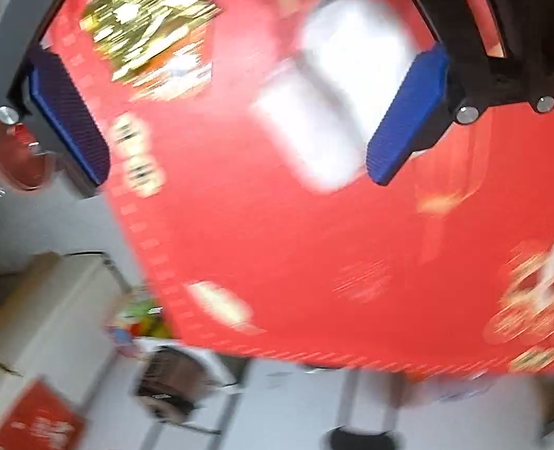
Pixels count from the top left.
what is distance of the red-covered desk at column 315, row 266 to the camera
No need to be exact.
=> Around 0.42 m
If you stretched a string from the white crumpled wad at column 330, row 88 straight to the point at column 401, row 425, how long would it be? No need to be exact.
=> Around 1.26 m
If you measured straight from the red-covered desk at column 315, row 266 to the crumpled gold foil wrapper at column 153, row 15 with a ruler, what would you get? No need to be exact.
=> Around 0.35 m
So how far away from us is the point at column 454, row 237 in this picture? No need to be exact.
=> Around 0.34 m
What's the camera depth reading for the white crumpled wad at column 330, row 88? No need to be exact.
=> Around 0.26 m
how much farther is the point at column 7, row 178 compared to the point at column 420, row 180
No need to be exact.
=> Around 0.18 m
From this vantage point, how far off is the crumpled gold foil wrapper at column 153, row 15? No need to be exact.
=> Around 0.26 m
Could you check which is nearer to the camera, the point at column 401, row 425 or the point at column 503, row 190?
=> The point at column 503, row 190
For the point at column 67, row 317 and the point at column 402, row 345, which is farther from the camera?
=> The point at column 67, row 317
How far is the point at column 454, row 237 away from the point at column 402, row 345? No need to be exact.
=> Around 0.21 m
